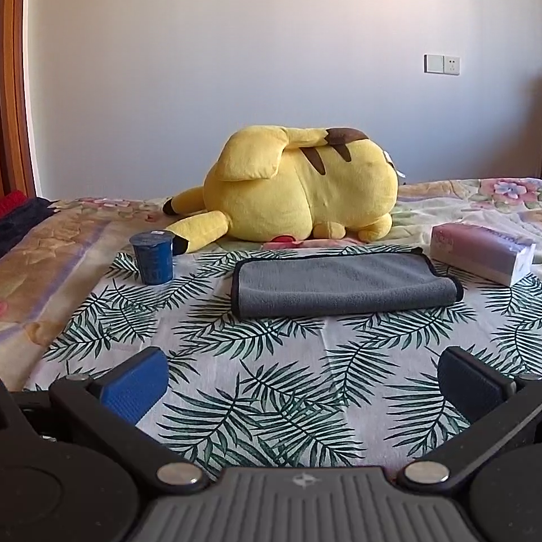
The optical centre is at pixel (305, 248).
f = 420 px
Prompt: Please state where the blue cup is relative to the camera as three numbers (x, y, z) in inches, using axes x right, y up, z forward.
Response: -8.7, -0.3, 22.8

Prompt: Estimate where the tissue pack is relative to the camera in 3D, returning x, y, z in inches with axes x right, y up, z forward.
Response: 10.7, 0.1, 23.6

Prompt: How many inches is the yellow plush toy from the camera along each axis? The axes are x right, y up, z forward; give signed x, y, z.
Response: -0.3, 4.8, 31.8

